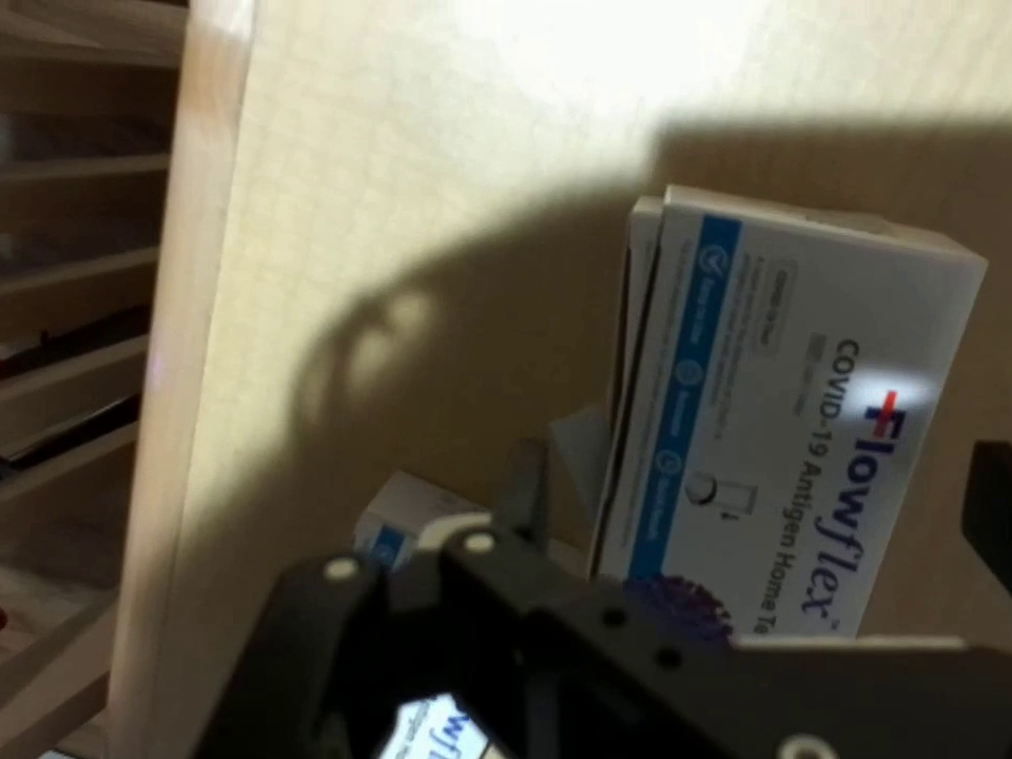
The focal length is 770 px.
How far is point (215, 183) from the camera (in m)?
0.225
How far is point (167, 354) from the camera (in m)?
0.247
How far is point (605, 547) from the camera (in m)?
0.181
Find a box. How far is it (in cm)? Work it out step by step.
Position in the image: (802, 307)
Opposite edges: (616, 398), (921, 442)
Size in the image = sqrt((921 - 616)**2 + (442 - 398)**2) = 308 px
Physical size ~ 6.5 cm
Distance = focal length * physical size / size in the image = 770 * 6.5 / 308 = 16.2 cm
